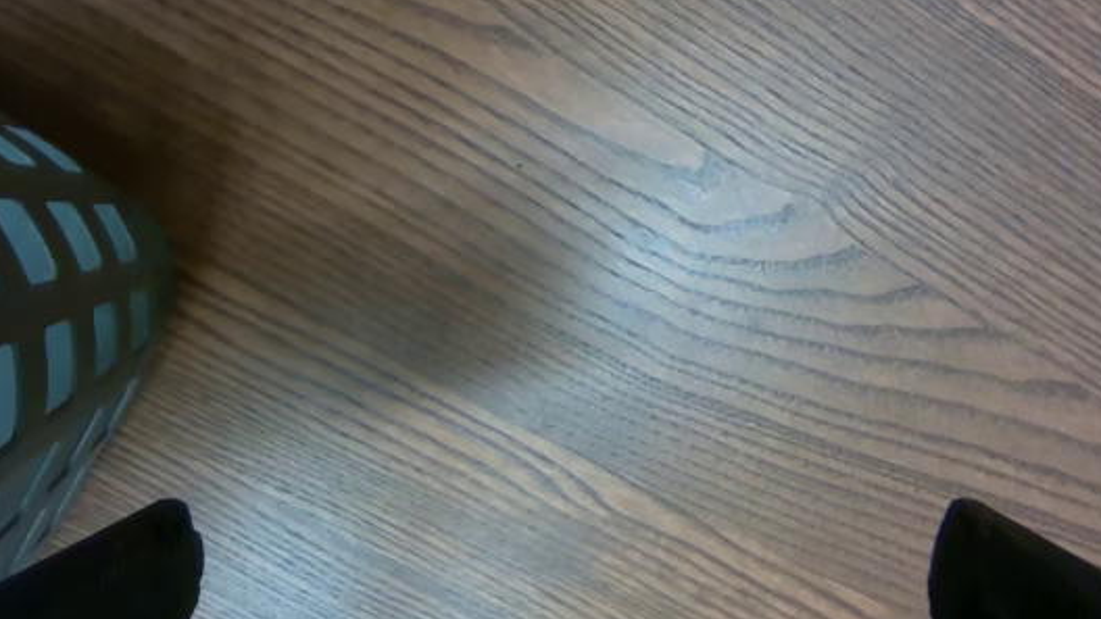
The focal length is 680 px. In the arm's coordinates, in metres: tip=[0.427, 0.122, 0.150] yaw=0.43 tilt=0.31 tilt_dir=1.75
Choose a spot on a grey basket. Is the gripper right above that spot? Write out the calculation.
Grey basket: at (15, 259)
Where the gripper would land: (494, 327)
Error right in the picture ≈ -0.096 m
Error up in the picture ≈ 0.034 m
Picture right, in the arm's axes = (cos(yaw), sin(yaw)) = (cos(0.43), sin(0.43)) = (0.909, 0.417)
Picture up, in the arm's axes = (-sin(yaw), cos(yaw)) = (-0.417, 0.909)
Move = error right · picture right + error up · picture up = -0.096 · (0.909, 0.417) + 0.034 · (-0.417, 0.909) = (-0.101, -0.009) m
New position = tip + move = (0.427, 0.122) + (-0.101, -0.009) = (0.326, 0.113) m
Length of the move = √((-0.101)² + (-0.009)²) = 0.101 m
Lined up (within 0.02 m)? 0.101 ≥ 0.02, so no
